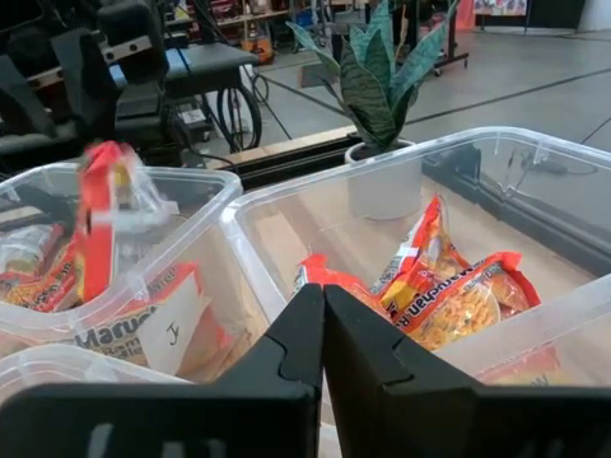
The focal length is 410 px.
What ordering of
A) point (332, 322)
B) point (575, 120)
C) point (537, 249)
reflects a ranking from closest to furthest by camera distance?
point (332, 322) → point (537, 249) → point (575, 120)

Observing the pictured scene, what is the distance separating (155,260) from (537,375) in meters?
0.231

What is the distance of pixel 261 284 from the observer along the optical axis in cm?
21.1

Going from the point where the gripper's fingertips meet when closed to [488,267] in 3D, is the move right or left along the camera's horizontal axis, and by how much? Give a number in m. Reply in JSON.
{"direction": "right", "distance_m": 0.118}

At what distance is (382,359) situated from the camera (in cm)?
6.7

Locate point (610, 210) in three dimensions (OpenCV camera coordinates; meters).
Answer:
(0.213, -0.013, 0.300)

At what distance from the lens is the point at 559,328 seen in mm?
175

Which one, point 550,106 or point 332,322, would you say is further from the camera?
point 550,106

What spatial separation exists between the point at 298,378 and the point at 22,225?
1.549 ft

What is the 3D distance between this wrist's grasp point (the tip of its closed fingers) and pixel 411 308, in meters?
0.177

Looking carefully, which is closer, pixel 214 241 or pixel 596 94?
pixel 214 241

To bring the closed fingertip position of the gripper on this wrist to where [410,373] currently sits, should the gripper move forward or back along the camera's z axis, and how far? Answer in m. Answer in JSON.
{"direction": "back", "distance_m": 0.047}

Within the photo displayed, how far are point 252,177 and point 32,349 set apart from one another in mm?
490

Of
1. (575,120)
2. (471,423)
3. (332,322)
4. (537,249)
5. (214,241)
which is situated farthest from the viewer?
(575,120)

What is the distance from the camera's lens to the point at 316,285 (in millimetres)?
104

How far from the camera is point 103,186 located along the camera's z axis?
0.930 feet

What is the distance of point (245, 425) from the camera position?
3.4cm

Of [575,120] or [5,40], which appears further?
[575,120]

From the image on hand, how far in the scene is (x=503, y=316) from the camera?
26.3 centimetres

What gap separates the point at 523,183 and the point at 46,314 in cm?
36.5

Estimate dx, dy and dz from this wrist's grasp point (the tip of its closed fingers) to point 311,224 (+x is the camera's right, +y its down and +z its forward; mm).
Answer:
(0, -23, 232)

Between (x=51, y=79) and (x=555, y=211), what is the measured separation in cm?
40.5

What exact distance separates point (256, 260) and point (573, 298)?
0.151 m

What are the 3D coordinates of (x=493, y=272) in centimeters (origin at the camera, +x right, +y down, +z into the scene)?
(12.4, 2.9, 28.2)

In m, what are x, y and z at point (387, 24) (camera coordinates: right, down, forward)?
(0.096, -0.241, 0.494)

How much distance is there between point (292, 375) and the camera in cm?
6.1

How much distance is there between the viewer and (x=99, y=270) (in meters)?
0.263
